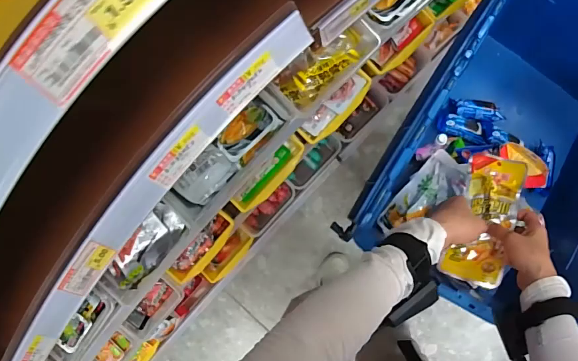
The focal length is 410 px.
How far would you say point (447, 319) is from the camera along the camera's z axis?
46.57 inches

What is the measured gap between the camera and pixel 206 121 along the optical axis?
14.16 inches

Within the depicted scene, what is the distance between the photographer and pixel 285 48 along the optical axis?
0.359 meters

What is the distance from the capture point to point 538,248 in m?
0.422

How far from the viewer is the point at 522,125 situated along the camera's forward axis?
77.7cm

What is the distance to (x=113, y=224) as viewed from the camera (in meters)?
0.355

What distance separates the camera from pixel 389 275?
1.143 ft
